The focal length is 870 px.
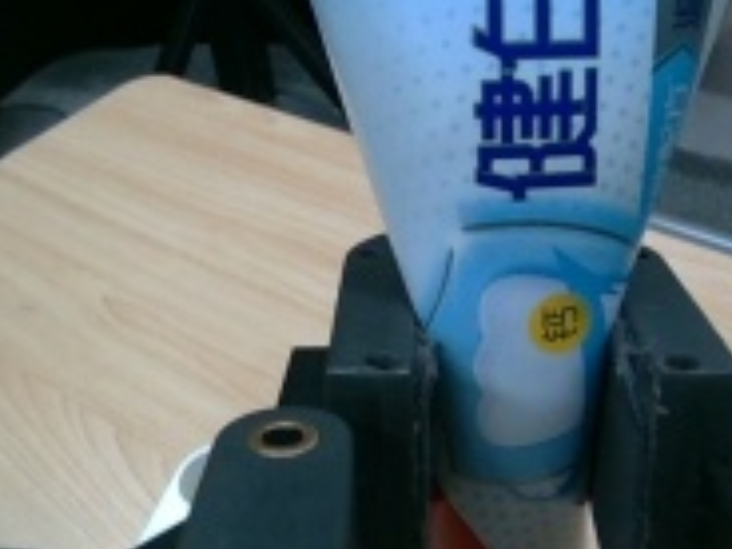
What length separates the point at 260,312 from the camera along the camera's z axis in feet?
1.429

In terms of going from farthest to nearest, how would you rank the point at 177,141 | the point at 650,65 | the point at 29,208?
the point at 177,141 > the point at 29,208 > the point at 650,65

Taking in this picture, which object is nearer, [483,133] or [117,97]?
[483,133]

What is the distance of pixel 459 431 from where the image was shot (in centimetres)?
8.6

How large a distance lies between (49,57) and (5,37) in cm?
10.5

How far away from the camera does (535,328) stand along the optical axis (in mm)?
80

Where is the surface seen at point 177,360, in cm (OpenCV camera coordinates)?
(-8.8, 4.0, 41.7)

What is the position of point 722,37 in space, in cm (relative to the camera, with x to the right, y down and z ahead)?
(75.3, -50.0, 176.2)

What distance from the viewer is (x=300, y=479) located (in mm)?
66

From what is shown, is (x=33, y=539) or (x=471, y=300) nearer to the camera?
(x=471, y=300)

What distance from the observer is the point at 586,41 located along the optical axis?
7.0 cm

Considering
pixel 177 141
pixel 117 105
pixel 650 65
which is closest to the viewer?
pixel 650 65

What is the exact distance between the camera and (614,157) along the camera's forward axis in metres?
0.074

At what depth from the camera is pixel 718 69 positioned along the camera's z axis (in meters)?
1.677

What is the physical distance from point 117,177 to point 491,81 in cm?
49.5

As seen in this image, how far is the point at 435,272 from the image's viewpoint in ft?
0.264

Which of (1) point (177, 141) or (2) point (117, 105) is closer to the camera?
(1) point (177, 141)

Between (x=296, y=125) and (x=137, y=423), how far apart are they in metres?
0.241

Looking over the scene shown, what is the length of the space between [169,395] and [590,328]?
342mm

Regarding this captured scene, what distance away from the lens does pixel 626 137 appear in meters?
0.074

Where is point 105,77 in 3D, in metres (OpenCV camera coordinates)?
(-0.541, -0.413, 1.834)

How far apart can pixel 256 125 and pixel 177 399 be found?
22.8 centimetres

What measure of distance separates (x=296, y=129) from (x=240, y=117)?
4.3cm
